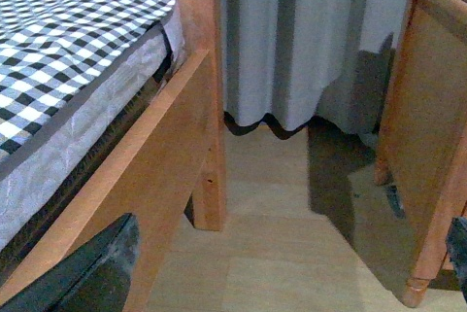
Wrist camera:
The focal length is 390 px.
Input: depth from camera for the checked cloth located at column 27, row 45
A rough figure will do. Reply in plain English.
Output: The depth is 30 centimeters.
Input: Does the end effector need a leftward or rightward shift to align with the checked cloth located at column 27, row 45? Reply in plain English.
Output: Hmm, left.
